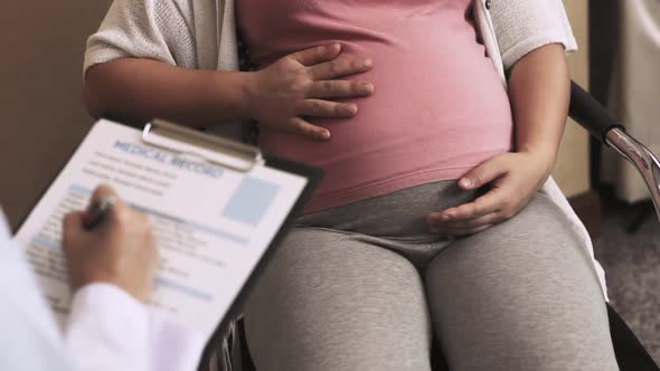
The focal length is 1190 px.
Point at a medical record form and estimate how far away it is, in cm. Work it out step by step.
Position in the image: (180, 210)
Edges: (33, 210), (290, 217)
Size in pixels = √((290 - 33)² + (217 - 210)²) = 257 px
Physical size ≈ 24.2 cm
Depth = focal length × physical size / size in pixels = 1190 × 24.2 / 257 = 112.1 cm
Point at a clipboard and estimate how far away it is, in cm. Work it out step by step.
Position in the image: (219, 160)
Edges: (74, 153), (298, 213)
Size in pixels = √((298 - 74)² + (213 - 153)²) = 232 px
Physical size ≈ 22.5 cm
Depth = focal length × physical size / size in pixels = 1190 × 22.5 / 232 = 115.4 cm
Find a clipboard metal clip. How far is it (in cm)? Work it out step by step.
Position in the image: (201, 145)
Edges: (143, 130), (263, 162)
Size in pixels = √((263 - 143)² + (162 - 130)²) = 124 px
Physical size ≈ 12.1 cm
Depth = focal length × physical size / size in pixels = 1190 × 12.1 / 124 = 116.1 cm
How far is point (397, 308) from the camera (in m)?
1.308
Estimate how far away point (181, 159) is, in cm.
116.1
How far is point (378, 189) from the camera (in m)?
1.385
